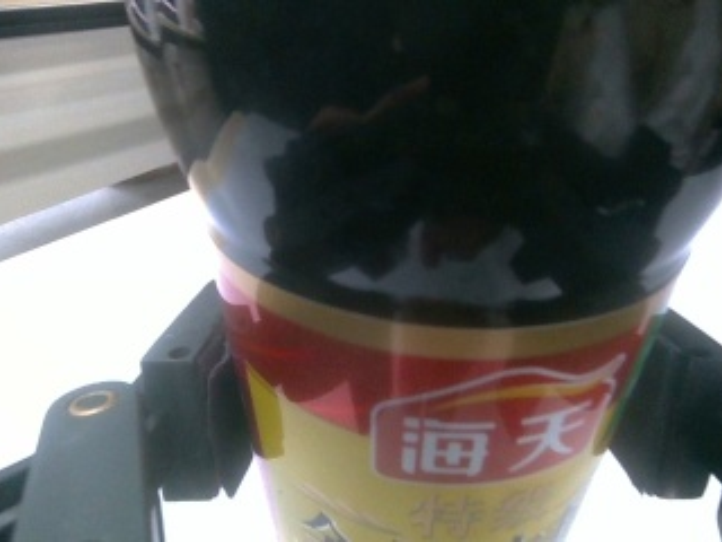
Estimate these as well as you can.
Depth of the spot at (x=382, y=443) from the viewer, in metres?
Roughly 0.06 metres.
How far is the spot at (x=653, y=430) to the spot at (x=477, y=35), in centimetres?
My estimate is 7 centimetres.
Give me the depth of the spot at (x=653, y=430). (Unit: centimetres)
The camera is 8 centimetres from the spot at (x=653, y=430).
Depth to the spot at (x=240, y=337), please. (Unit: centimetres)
Depth: 7 centimetres.
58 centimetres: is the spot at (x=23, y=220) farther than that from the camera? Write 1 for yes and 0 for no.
1
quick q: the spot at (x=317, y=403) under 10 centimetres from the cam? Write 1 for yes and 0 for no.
1
